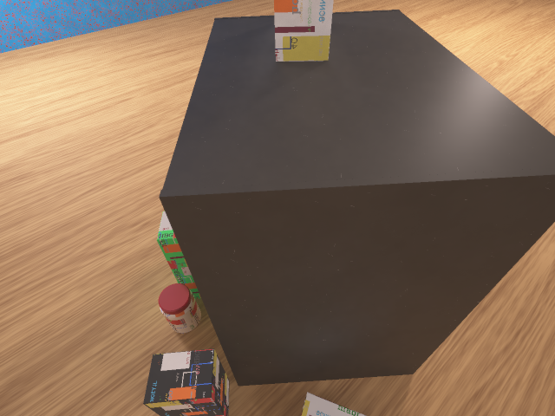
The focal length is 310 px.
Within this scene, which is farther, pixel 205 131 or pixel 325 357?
pixel 325 357

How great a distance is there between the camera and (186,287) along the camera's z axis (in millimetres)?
593

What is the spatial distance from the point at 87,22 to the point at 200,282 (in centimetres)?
244.1

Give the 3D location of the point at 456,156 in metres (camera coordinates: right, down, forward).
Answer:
(0.141, -0.041, 0.242)

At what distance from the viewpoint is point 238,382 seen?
54.3 cm

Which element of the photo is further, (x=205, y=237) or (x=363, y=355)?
(x=363, y=355)

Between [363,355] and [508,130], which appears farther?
[363,355]

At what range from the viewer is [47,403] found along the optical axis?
54.7cm

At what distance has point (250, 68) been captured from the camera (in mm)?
375

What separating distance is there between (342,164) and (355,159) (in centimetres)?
1.2

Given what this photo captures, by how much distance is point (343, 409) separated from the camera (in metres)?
0.464

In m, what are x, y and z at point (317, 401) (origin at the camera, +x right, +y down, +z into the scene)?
(0.062, 0.297, 0.472)

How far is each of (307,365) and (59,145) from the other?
115.6 cm

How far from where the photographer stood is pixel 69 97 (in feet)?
4.563

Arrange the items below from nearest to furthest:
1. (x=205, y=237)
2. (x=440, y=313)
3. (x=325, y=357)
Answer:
(x=205, y=237) → (x=440, y=313) → (x=325, y=357)

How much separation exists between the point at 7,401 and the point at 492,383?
2.843 ft

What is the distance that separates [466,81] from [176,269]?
1.771 ft

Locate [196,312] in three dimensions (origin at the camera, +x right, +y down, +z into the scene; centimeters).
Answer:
(-16.2, 20.8, 61.4)

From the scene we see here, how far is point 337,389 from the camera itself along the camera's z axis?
550mm

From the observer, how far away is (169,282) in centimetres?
71.2

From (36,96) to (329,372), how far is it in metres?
1.676

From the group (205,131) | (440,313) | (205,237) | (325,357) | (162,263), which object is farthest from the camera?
(162,263)

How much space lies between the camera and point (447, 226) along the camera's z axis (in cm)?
26.0
